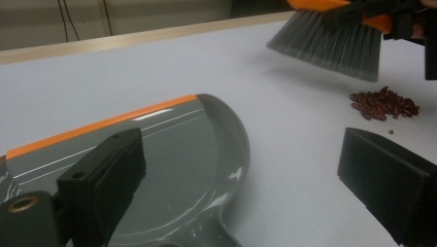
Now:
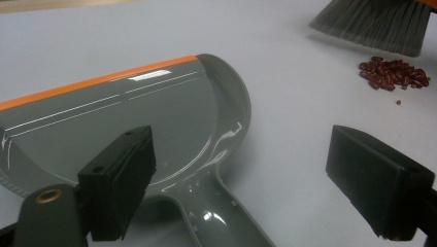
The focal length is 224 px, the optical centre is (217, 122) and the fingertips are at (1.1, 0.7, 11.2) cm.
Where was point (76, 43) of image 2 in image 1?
[83, 87]
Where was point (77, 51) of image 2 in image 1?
[84, 95]
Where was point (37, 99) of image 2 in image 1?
[45, 145]
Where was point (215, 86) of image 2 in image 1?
[215, 124]
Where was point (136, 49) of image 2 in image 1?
[139, 90]
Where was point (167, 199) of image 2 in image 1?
[170, 244]
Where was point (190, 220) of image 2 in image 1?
out of view
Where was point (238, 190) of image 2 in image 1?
[239, 233]
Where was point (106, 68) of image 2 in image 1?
[112, 110]
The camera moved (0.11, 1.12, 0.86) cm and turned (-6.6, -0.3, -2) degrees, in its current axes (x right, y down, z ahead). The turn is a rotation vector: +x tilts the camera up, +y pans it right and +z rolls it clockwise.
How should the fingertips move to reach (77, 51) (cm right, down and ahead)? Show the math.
Same point in image 1: (84, 95)
Lens distortion: small
Without the rotation = (84, 95) rotated by (6.6, 0.3, 2) degrees = (84, 64)
Shift in y = 64 − 51 = 13 px
Pixels from centre = 64 − 122 = -58 px
Depth = (focal length × move down − pixels from centre × move ahead) ÷ shift = (224 × 1.12 − (-58) × 0.86) ÷ 13 = (250.88 − (-49.88)) ÷ 13 = 300.76 ÷ 13 = 23.1 cm
Right of the camera ≈ -14.5 cm
Down from the camera ≈ -7.5 cm
From the fingertips = (right, down, depth) − fingertips = (-14.5, -7.5, 23.1) − (1.1, 0.7, 11.2) = (-15.6, -8.2, 11.9) cm
Would the fingertips close on that exact spot? no
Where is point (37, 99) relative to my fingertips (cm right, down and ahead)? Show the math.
Same point in image 1: (45, 145)
Lens distortion: small
Without the rotation = (45, 145) rotated by (6.6, 0.3, 2) degrees = (47, 113)
Shift in y = 113 − 99 = 14 px
Pixels from centre = 113 − 122 = -9 px
Depth = (focal length × move down − pixels from centre × move ahead) ÷ shift = (224 × 1.12 − (-9) × 0.86) ÷ 14 = (250.88 − (-7.74)) ÷ 14 = 258.62 ÷ 14 = 18.5 cm
Right of the camera ≈ -15.1 cm
Down from the camera ≈ -2.0 cm
From the fingertips = (right, down, depth) − fingertips = (-15.1, -2.0, 18.5) − (1.1, 0.7, 11.2) = (-16.2, -2.7, 7.3) cm
Would the fingertips close on that exact spot? no
